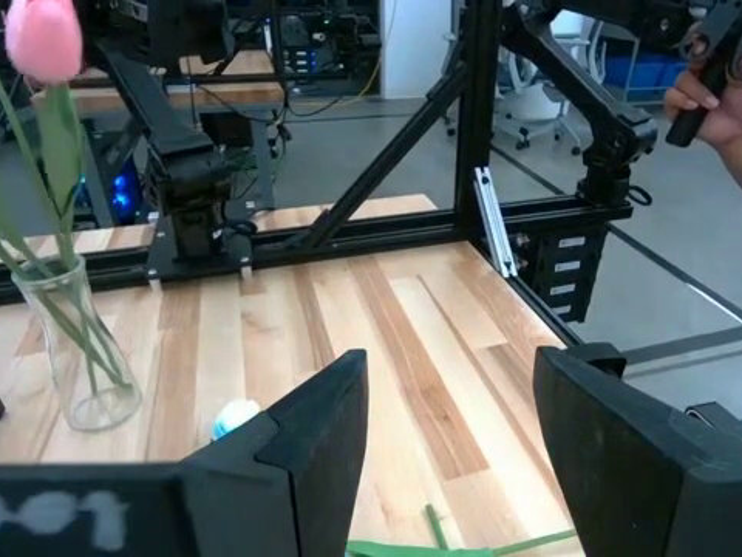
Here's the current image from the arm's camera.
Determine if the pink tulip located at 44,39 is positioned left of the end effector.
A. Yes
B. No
A
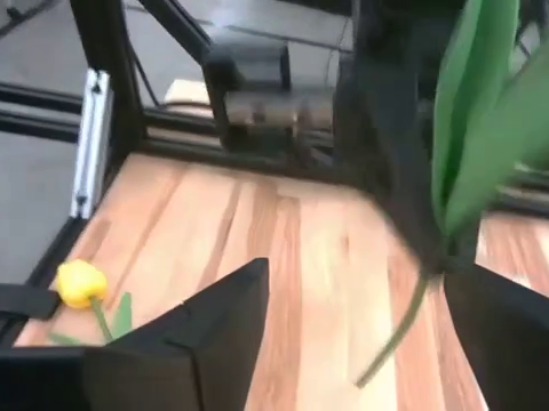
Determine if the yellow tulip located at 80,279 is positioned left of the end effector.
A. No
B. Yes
B
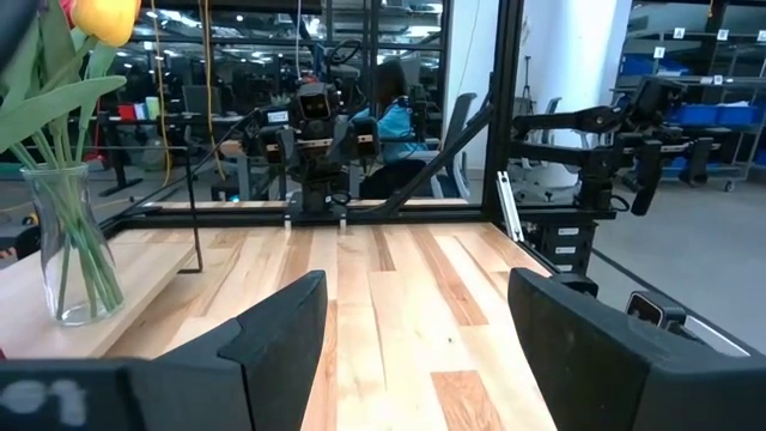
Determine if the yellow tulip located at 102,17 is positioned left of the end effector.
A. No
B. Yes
B
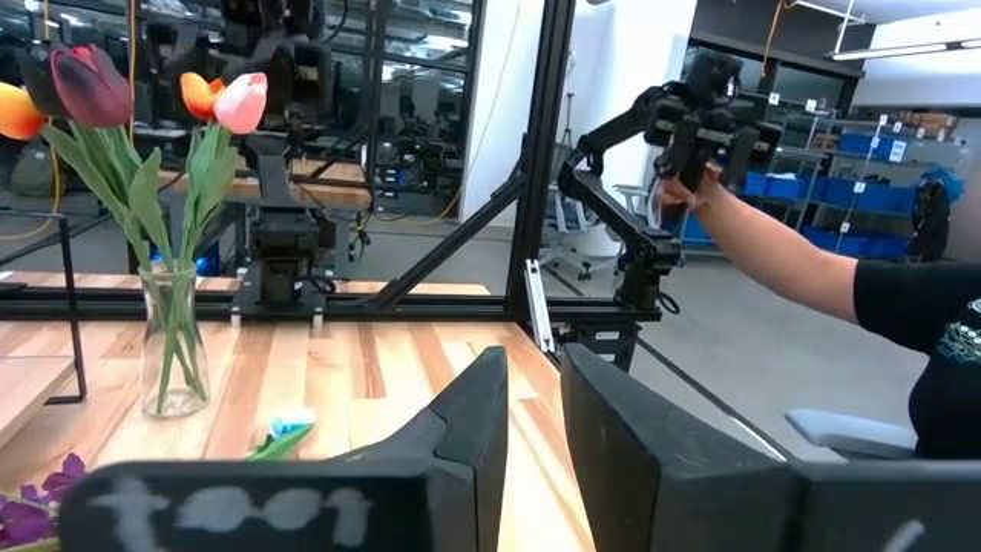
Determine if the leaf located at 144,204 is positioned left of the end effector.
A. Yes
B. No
A
